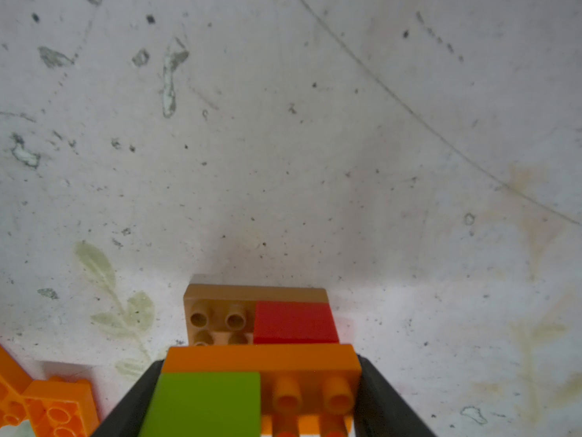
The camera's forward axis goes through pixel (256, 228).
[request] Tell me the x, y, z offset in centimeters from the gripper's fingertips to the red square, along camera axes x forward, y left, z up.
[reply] (1.0, -1.2, 1.4)
